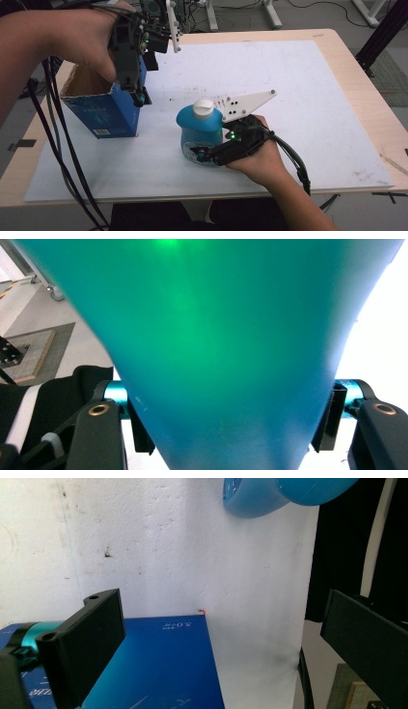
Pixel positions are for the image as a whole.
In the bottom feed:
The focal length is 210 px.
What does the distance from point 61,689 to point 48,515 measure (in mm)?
243

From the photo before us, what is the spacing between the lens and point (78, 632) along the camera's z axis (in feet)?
0.22

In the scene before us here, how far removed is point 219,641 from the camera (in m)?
0.29

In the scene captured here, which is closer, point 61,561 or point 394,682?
point 394,682

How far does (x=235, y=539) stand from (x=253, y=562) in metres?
0.04

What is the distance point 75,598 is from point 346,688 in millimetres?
1428

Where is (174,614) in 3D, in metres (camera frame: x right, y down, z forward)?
(-0.039, 0.027, 0.276)

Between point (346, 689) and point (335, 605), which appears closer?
point (335, 605)

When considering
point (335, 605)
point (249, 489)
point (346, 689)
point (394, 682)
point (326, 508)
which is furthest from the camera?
point (346, 689)

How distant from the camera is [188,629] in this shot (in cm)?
23.8

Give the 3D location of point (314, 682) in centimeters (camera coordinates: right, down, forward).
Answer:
(60.8, 49.2, 114.6)

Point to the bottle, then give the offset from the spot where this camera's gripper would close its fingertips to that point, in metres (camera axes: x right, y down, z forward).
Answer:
(283,493), offset (0.033, -0.061, -0.002)

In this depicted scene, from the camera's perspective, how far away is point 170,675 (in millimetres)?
165

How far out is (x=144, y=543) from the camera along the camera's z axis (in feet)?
0.81

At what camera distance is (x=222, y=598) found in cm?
27.5

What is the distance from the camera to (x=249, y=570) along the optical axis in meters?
0.27

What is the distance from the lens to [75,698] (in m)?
0.06
